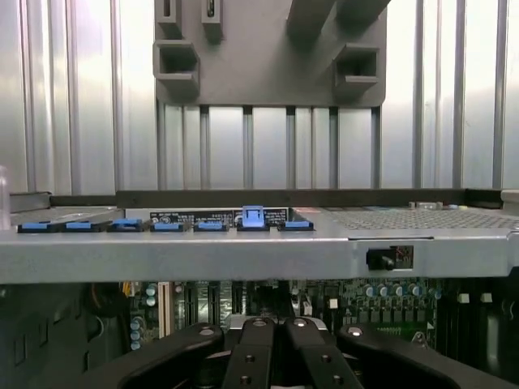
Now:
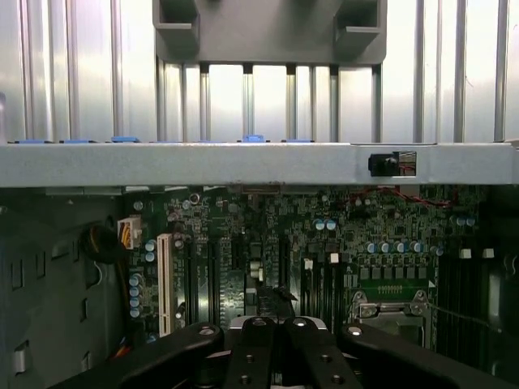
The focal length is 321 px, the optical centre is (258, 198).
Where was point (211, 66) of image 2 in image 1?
[211, 108]
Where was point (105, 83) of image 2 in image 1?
[105, 126]
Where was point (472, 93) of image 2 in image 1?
[471, 133]
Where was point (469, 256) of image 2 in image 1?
[467, 301]
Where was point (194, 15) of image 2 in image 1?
[194, 61]
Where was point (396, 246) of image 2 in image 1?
[394, 289]
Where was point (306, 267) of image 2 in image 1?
[306, 313]
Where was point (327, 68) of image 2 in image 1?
[326, 109]
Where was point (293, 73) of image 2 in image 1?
[292, 114]
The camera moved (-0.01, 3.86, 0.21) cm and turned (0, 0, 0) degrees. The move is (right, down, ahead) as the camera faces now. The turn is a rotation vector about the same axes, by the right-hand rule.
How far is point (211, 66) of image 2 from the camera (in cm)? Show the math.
In image 1: (211, 108)
Lens distortion: small
Without the rotation = (211, 108) rotated by (0, 0, 0) degrees = (211, 108)
Shift in y = 108 - 66 = 42 px
Pixels from centre = 108 - 198 = -90 px
Depth = (focal length * move down - pixels from centre * move ahead) / shift = (321 * 3.86 - (-90) * 0.21) / 42 = (1239.06 - (-18.9)) / 42 = 1257.96 / 42 = 30.0 cm
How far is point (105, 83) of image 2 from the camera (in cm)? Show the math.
In image 1: (105, 126)
Lens distortion: small
Without the rotation = (105, 126) rotated by (0, 0, 0) degrees = (105, 126)
Shift in y = 126 - 83 = 43 px
Pixels from centre = 126 - 198 = -72 px
Depth = (focal length * move down - pixels from centre * move ahead) / shift = (321 * 3.86 - (-72) * 0.21) / 43 = (1239.06 - (-15.12)) / 43 = 1254.18 / 43 = 29.2 cm
